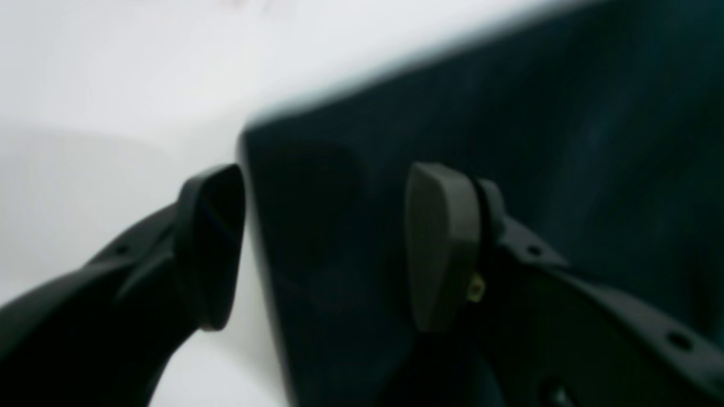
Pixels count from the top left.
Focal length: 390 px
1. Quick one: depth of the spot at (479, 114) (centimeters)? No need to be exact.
15
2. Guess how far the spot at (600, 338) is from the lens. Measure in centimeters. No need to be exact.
6
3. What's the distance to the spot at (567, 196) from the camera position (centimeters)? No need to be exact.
16
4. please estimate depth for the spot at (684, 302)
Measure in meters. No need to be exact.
0.16
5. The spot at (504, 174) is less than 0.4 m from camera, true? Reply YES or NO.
YES
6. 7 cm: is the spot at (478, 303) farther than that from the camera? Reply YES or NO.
YES
